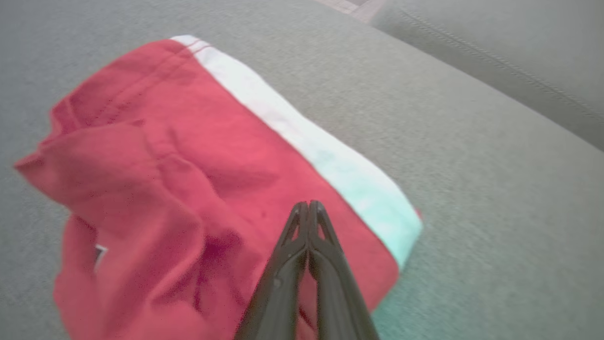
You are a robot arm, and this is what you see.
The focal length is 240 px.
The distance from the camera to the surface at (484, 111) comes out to 0.21 m.
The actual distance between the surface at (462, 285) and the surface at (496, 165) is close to 0.10 m.
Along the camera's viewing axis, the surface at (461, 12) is 0.37 m out.
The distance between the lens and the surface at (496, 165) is 0.18 m.
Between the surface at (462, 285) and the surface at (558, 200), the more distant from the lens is the surface at (558, 200).
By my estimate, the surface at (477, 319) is 0.12 m from the camera.
